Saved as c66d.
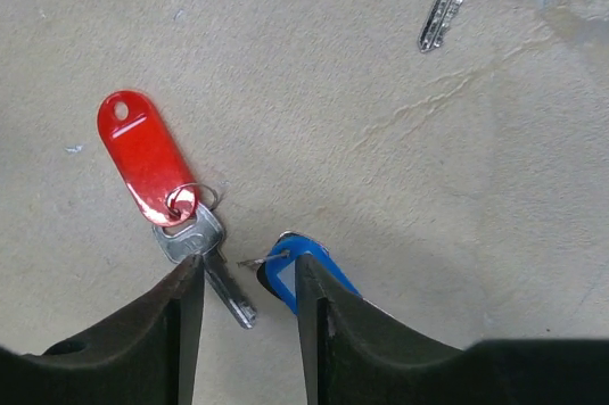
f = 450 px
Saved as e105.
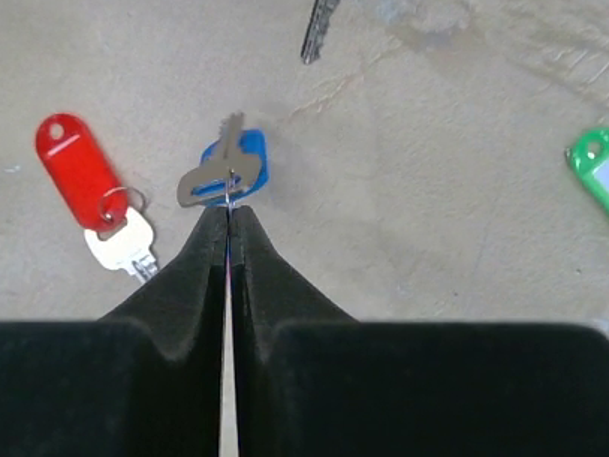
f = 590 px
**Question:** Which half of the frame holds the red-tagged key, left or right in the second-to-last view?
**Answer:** left

